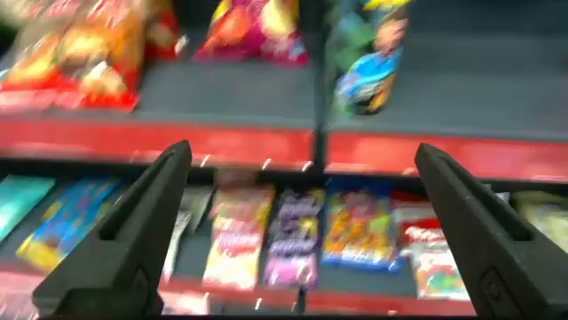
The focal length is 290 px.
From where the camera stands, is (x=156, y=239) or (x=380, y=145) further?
(x=380, y=145)

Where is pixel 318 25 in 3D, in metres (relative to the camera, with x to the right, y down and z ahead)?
(0.061, -0.245, 0.500)

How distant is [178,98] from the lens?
0.349 meters

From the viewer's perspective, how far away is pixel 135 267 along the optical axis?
7.4 centimetres

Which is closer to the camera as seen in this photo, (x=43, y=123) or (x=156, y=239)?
(x=156, y=239)

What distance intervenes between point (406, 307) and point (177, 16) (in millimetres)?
708

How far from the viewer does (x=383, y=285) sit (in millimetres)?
597

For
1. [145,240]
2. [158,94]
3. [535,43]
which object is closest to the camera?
[145,240]

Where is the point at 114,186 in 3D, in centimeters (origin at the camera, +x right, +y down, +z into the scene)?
(-45.7, 5.4, 78.0)

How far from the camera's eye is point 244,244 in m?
0.636

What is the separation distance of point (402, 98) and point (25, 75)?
447 mm

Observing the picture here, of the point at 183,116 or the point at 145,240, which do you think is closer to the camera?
the point at 145,240

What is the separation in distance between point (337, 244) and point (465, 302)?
0.271 meters

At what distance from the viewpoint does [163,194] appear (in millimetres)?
93

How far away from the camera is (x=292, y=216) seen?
70.1 cm

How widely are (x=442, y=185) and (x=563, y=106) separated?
1.136ft

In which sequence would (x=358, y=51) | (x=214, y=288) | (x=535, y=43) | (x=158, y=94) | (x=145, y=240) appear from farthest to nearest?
(x=214, y=288), (x=535, y=43), (x=158, y=94), (x=358, y=51), (x=145, y=240)

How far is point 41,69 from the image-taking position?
13.22 inches

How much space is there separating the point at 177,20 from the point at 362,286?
618 millimetres

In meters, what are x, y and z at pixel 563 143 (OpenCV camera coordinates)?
(0.272, -0.022, 0.278)

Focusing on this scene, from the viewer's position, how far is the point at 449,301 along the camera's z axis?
57.6 cm

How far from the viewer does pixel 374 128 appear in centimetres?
29.3

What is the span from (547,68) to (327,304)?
0.545 m
